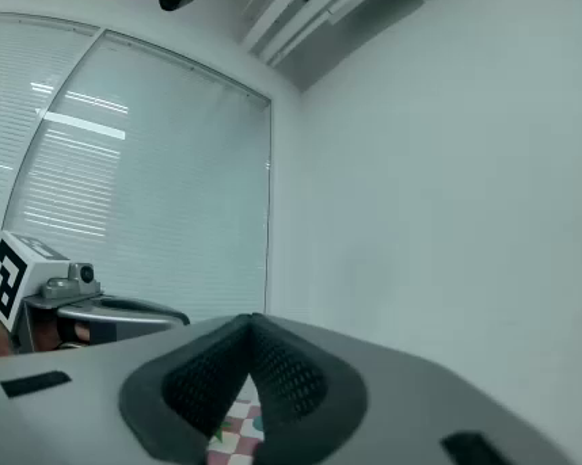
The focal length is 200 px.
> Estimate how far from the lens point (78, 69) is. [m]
0.424 m.
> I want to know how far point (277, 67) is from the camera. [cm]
126.6 cm.
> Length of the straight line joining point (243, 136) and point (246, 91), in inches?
13.7 in.
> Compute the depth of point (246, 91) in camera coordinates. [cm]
105.2 cm.
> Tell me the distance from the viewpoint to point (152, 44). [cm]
64.4 cm.
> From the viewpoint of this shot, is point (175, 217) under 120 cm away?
Yes.
